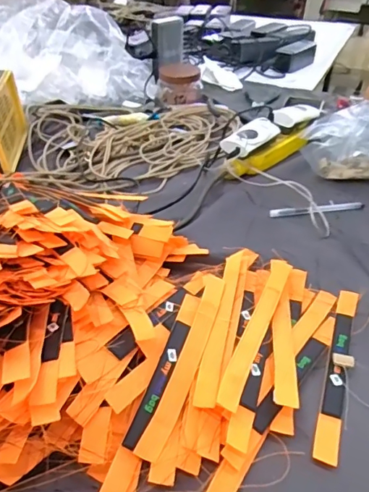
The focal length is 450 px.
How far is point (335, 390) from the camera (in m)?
0.450
